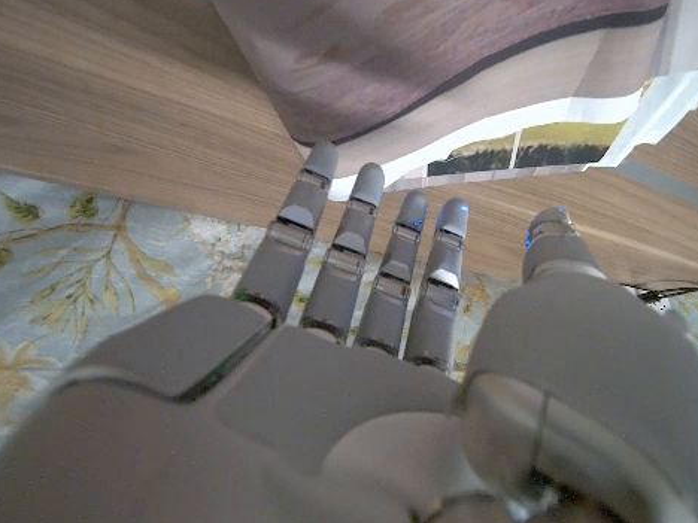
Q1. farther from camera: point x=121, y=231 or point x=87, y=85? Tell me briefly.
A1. Looks like point x=121, y=231.

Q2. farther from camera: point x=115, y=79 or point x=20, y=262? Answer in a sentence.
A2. Point x=20, y=262 is further away.

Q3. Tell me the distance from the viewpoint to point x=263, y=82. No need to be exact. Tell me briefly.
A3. Roughly 10 inches from the viewpoint.

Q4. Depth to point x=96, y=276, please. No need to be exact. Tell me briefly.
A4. Roughly 16 inches.

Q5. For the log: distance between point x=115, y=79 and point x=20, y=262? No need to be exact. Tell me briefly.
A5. Around 9 inches.

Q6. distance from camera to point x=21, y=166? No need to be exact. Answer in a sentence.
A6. Its depth is about 15 inches.

